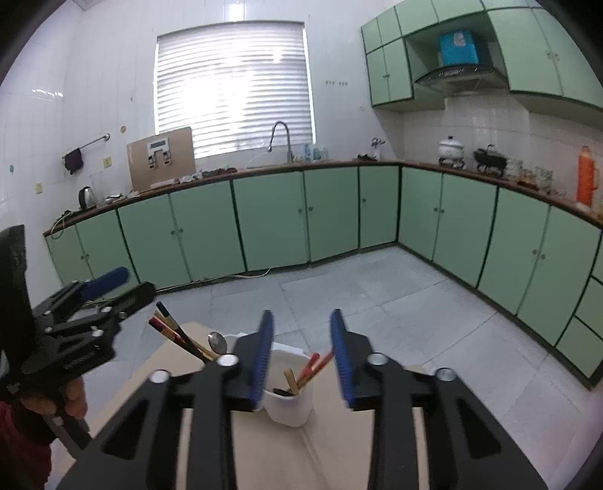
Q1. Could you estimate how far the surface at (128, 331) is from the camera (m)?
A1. That's 1.157 meters.

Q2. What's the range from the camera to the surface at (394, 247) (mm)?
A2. Somewhere near 2040 millimeters.

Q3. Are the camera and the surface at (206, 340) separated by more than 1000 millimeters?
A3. no

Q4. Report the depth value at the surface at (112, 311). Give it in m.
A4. Maybe 0.120 meters.

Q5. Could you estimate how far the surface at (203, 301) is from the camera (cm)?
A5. Depth: 146.5 centimeters.

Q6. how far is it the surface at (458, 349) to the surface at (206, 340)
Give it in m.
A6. Best guess: 1.128 meters.

